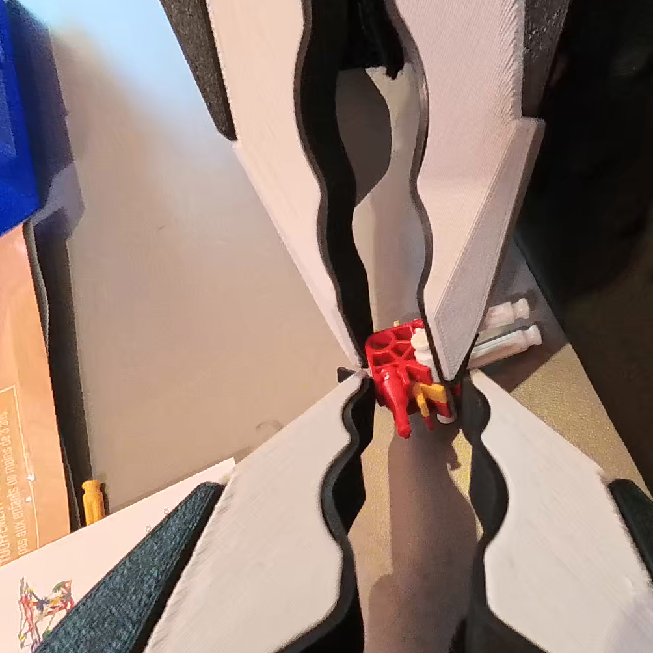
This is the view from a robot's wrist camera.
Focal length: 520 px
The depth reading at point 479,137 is 111 millimetres.
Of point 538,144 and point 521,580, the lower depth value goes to point 521,580.
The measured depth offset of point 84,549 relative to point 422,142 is 65 millimetres.
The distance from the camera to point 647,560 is 65 millimetres.
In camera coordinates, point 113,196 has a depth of 277 millimetres.
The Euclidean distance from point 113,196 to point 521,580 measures 259 millimetres.
